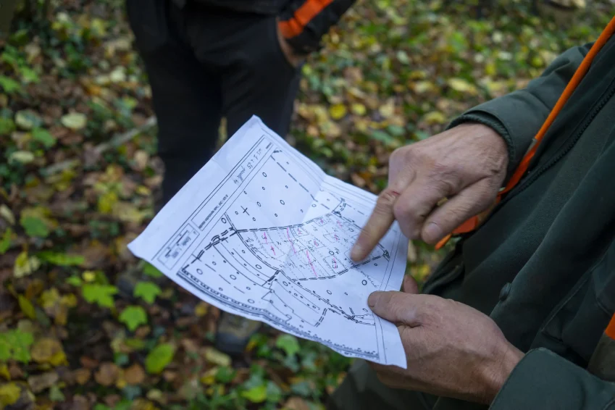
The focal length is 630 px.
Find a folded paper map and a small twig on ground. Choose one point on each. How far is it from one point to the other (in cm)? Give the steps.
Folded paper map: pixel (278, 247), depth: about 67.1 cm
Small twig on ground: pixel (101, 146), depth: about 154.3 cm
Difference across the image: about 51.0 cm
Depth difference = 154.3 - 67.1 = 87.2 cm
Straight-line distance = sqrt(difference across the image^2 + depth difference^2) = sqrt(51.0^2 + 87.2^2) = 101.0 cm
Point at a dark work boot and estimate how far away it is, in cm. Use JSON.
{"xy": [235, 333], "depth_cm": 126.5}
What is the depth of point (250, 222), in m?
0.66
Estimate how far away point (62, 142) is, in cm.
150.9
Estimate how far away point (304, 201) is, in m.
0.73
